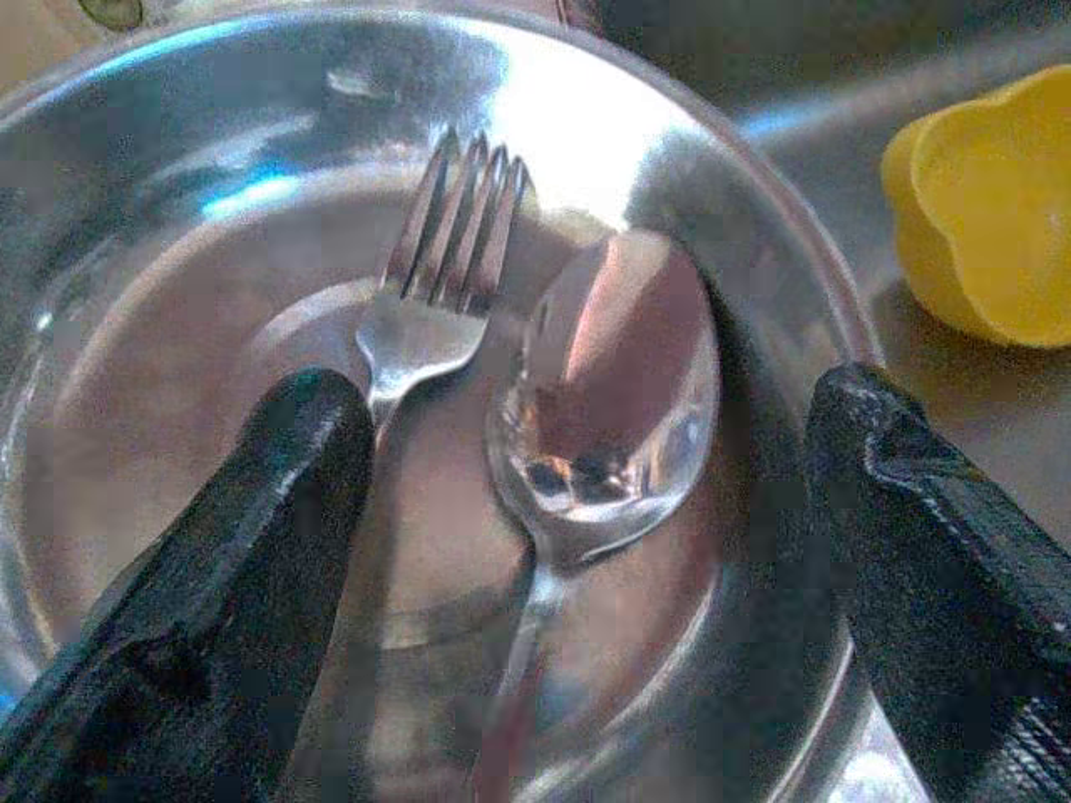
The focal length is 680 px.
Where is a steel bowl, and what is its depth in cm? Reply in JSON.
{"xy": [206, 183], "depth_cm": 13.9}
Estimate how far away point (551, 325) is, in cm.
12.6
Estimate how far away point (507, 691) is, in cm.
11.0
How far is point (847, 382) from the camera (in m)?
0.09
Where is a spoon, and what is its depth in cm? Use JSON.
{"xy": [599, 427], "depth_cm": 11.8}
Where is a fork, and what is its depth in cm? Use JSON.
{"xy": [422, 327], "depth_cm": 13.2}
